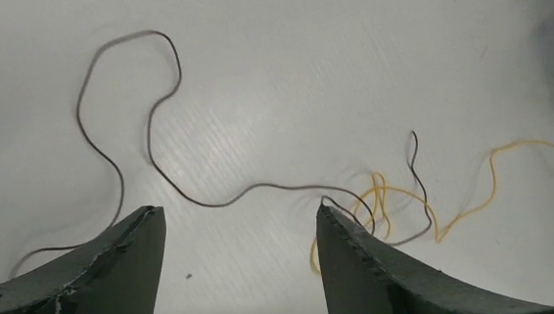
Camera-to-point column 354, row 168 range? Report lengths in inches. about 15.6 inches
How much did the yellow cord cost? Can't tell from the photo
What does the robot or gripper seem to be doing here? Handling or untangling thin cords
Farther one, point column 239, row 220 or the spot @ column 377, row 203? the spot @ column 377, row 203
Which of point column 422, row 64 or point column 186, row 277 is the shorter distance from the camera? point column 186, row 277
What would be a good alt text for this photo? A dark cord and a yellow cord lie partly tangled on a pale surface, with two black gripper fingers in front.
